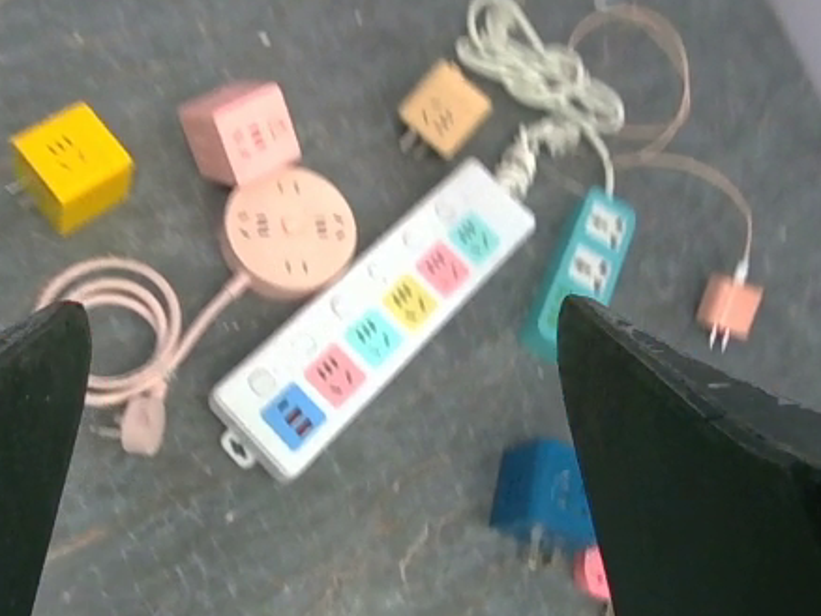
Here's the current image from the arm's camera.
**Question:** Starting above the yellow cube at column 72, row 160, does the gripper need to move right in the image to reach the pink socket at column 287, row 238? Return JSON.
**Answer:** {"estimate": "yes"}

**Question:** Suppose the robot picks up the pink socket at column 287, row 238, then the yellow cube at column 72, row 160. Which way does its hand move between the picks, right or left? Return JSON.
**Answer:** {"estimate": "left"}

